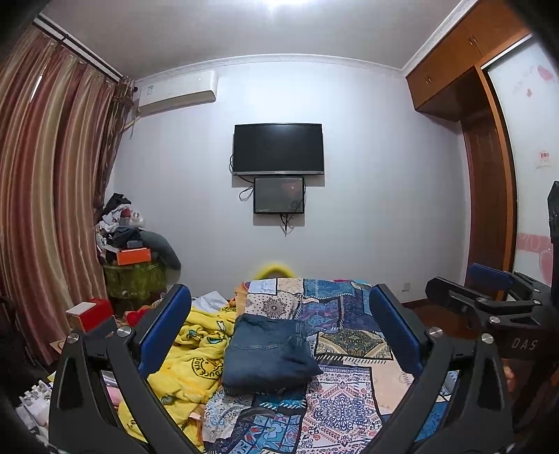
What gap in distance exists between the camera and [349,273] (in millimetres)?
1747

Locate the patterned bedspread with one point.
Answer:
[346,405]

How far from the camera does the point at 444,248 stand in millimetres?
1743

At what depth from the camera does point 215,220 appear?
1701mm

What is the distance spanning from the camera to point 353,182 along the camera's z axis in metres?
1.70

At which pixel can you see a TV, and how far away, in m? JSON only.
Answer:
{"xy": [278, 148], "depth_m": 1.606}

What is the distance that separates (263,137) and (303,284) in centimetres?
117.8

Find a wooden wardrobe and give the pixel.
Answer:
(489,196)

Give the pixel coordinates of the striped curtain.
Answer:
[42,210]

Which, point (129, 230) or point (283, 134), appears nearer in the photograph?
point (129, 230)

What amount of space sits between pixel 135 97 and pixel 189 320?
7.667 ft

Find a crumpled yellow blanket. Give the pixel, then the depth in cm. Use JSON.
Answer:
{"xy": [196, 360], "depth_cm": 48.4}

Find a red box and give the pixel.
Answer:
[89,314]

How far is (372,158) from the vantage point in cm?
168.3

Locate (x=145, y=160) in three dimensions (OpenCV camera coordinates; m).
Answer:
(-1.265, -0.612, 1.666)

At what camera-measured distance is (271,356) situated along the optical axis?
45.1 cm

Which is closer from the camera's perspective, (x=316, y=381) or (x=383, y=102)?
(x=316, y=381)

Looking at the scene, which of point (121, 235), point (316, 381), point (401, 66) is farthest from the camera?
point (401, 66)

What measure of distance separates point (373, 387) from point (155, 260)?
166.8 centimetres

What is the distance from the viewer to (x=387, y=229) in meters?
1.72

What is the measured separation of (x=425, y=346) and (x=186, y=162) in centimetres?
192.2

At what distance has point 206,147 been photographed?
166.6cm

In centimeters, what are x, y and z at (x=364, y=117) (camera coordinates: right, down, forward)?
(77.2, -97.9, 165.9)
